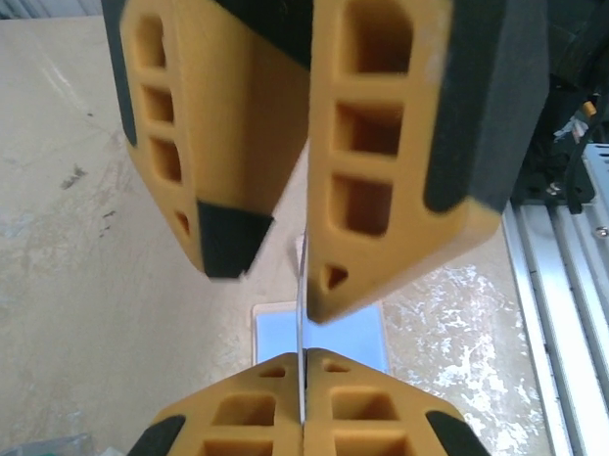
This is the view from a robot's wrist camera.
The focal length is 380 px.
Input: Given 0.27m, is the spot at (60,41) nearer the camera than that? (Y/N)
Output: N
Input: Given 0.034m, is the spot at (144,109) nearer the camera than that? (Y/N)
Output: N
Input: Given 0.1m, is the holder near (352,333) nearer the camera than that? (Y/N)
Output: N
Input: Given 0.6m, is the spot at (266,329) nearer the camera than that? (Y/N)
Output: Y
Input: Given 0.2m, is the spot at (13,303) nearer the camera than that? (Y/N)
Output: N
Input: Given 0.032m, is the spot at (151,13) nearer the camera than that? (Y/N)
Output: N
Input: Is the spot at (352,101) at a shallower depth than the spot at (99,242)? (Y/N)
Output: Y
Input: Distance between the holder near (352,333) and the spot at (60,41) please
Output: 0.596m
